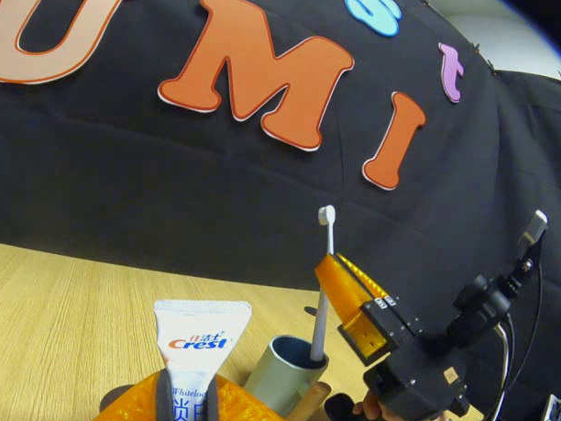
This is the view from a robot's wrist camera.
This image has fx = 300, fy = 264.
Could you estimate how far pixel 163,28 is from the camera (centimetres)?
around 59.1 cm
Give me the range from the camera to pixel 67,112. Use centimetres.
around 55.6 cm
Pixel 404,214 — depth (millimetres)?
around 1182 mm
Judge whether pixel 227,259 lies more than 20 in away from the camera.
yes
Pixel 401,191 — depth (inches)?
around 44.3 in
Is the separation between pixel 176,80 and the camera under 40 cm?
no
